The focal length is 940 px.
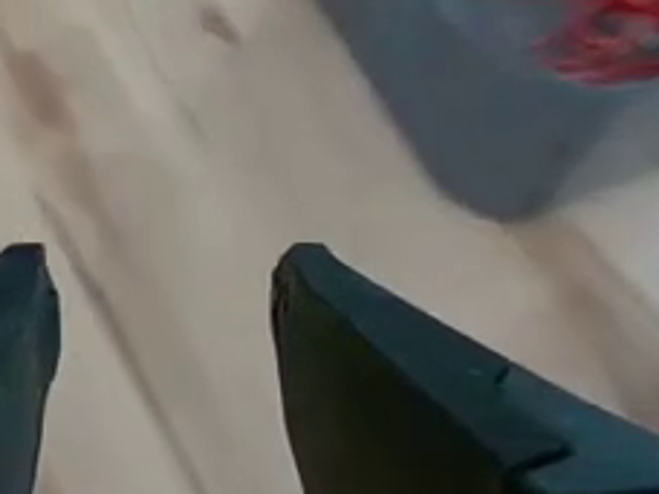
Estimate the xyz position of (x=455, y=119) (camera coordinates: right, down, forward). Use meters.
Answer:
(0.034, -0.036, 0.280)

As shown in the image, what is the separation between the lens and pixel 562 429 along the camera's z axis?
0.07 meters

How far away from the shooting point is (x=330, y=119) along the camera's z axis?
313 mm

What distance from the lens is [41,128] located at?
0.29 metres

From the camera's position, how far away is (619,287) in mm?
304

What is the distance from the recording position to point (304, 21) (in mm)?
328

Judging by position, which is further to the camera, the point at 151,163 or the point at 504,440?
the point at 151,163

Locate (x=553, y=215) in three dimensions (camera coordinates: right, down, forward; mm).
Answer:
(65, -11, 311)

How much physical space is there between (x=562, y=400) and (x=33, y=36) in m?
0.27

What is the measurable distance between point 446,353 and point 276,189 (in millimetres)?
217

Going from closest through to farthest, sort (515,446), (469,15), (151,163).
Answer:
1. (515,446)
2. (469,15)
3. (151,163)

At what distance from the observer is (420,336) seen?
0.09 metres

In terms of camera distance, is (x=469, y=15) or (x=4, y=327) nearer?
(x=4, y=327)

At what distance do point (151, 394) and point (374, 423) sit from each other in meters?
0.19

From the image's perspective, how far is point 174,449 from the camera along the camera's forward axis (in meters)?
0.26

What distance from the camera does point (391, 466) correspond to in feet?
0.27

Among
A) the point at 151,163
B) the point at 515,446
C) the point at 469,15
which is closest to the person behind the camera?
the point at 515,446

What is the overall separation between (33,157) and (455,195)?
131mm

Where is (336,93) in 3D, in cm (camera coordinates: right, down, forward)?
(0.2, -5.1, 31.8)

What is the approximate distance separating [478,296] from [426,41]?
75 mm

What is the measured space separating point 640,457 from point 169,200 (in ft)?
0.76

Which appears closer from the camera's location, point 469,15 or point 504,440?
point 504,440

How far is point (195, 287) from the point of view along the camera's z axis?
0.917 feet
